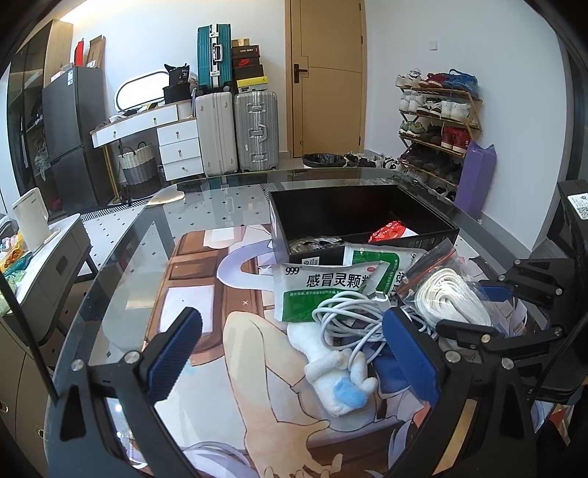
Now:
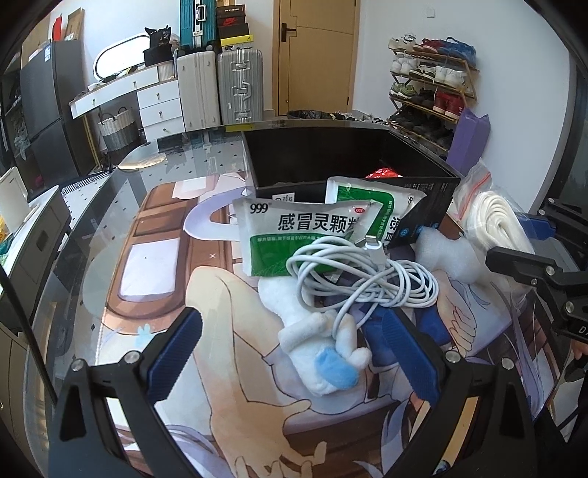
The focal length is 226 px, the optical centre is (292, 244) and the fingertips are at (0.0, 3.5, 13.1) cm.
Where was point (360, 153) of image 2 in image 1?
[372, 207]
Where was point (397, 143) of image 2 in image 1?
[405, 197]
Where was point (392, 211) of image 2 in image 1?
[397, 268]
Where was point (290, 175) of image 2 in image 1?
[309, 230]
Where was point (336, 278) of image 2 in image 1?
[351, 323]
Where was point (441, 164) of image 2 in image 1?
[442, 216]
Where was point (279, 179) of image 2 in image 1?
[301, 235]
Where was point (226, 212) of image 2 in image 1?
[255, 263]
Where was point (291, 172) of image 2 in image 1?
[311, 227]
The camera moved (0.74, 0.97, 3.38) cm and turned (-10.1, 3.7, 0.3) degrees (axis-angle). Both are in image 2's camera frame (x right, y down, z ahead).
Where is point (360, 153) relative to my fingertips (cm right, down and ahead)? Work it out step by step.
In image 1: (372, 207)
Lens distortion: too large to triangulate
Estimated depth: about 24.4 cm
Right of the camera: about 8.0 cm
Down from the camera: about -10.7 cm
From the fingertips = (right, down, depth) - fingertips = (8.0, -10.7, 24.4) - (0.0, 3.5, 13.1) = (8.0, -14.2, 11.3) cm
Is that point where the fingertips would close? no
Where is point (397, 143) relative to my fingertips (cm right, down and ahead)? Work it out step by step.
In image 1: (405, 197)
Lens distortion: too large to triangulate
Estimated depth: about 22.1 cm
Right of the camera: about 12.0 cm
Down from the camera: about -11.6 cm
From the fingertips = (right, down, depth) - fingertips = (12.0, -11.6, 22.1) - (0.0, 3.5, 13.1) = (12.0, -15.1, 9.0) cm
Is that point where the fingertips would close? no
